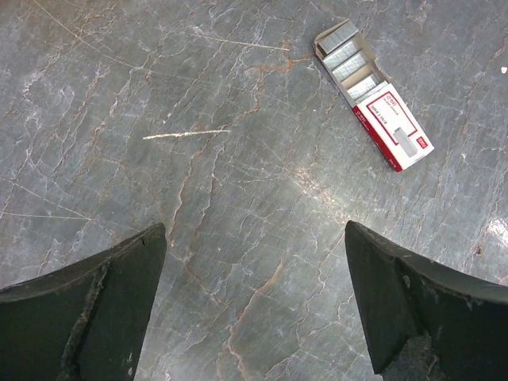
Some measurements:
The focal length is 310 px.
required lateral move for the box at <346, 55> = right
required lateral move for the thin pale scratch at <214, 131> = left
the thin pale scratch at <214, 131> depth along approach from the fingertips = 0.122 m
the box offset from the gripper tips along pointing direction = 0.188 m
